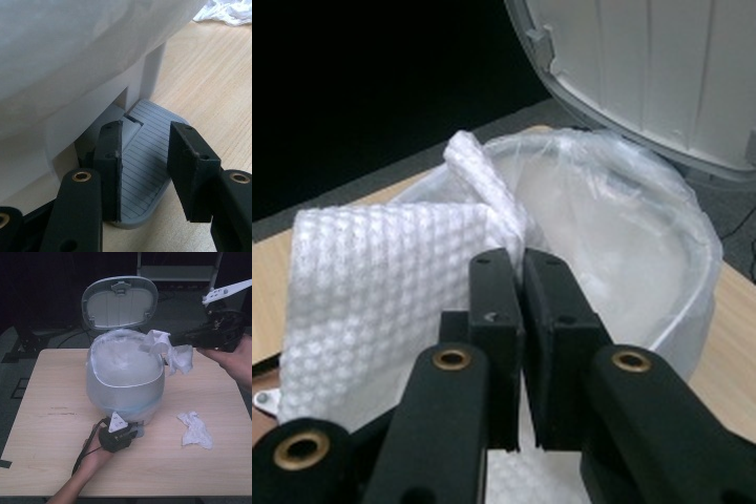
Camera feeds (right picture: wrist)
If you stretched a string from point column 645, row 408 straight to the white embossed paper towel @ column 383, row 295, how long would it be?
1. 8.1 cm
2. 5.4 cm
1
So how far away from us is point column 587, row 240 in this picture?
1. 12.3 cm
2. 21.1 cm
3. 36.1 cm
3
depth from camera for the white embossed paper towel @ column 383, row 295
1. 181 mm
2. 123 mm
2
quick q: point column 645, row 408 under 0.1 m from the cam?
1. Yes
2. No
1
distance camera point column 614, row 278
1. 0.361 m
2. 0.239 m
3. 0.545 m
1
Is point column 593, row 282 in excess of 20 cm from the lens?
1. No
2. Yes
2
